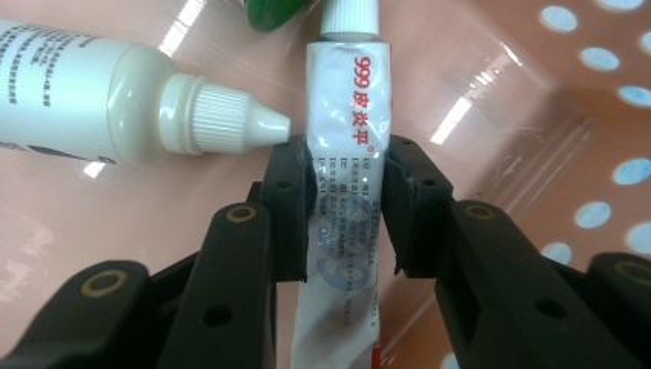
Query: What's the as-the-crow-flies distance from the white ointment tube seen at (349,154) to the white dropper bottle seen at (115,93)?
Result: 0.054 meters.
Query: What's the distance from my viewpoint to the white ointment tube seen at (349,154)?
Result: 0.084 meters.
Query: Say the depth of the white dropper bottle seen at (115,93).
Result: 0.072 meters.
Query: Need the closer of the point at (281,140) and the point at (472,197) to the camera.
Result: The point at (281,140).
